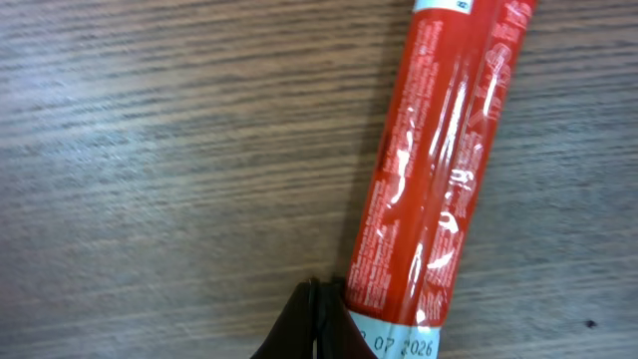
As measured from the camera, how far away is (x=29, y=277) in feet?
0.31

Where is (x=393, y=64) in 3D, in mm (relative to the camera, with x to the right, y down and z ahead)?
(22, -33, 92)

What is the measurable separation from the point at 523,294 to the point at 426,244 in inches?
1.77

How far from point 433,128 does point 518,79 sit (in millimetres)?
36

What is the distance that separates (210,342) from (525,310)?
0.325ft

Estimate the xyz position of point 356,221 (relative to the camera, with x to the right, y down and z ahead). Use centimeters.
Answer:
(1.2, 1.3, 9.6)

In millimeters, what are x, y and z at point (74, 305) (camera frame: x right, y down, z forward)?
(-73, 38, 97)

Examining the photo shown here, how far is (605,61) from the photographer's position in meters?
0.09

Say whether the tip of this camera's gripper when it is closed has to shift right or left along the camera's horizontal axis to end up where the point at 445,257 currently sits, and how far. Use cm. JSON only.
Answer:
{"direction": "right", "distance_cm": 3.4}

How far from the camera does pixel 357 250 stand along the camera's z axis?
0.09 meters

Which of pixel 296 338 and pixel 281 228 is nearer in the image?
pixel 296 338

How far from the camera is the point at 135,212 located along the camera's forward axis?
9.4cm

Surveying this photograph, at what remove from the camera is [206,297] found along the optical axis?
9.7 centimetres

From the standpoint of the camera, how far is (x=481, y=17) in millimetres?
79

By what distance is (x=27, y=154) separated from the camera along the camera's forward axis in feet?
0.30

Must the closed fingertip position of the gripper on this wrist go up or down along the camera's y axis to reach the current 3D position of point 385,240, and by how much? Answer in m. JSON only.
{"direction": "up", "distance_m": 0.019}

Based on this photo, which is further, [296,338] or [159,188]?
[159,188]

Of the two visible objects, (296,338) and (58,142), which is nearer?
(296,338)

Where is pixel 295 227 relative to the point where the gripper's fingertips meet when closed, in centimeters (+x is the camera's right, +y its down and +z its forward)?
(-0.6, -2.0, 0.1)

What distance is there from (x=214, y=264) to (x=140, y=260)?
0.073 feet

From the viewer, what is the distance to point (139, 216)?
0.310 feet

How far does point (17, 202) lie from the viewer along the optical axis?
0.305 feet

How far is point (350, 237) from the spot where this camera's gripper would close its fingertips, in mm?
20

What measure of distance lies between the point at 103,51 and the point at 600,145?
5.80 inches
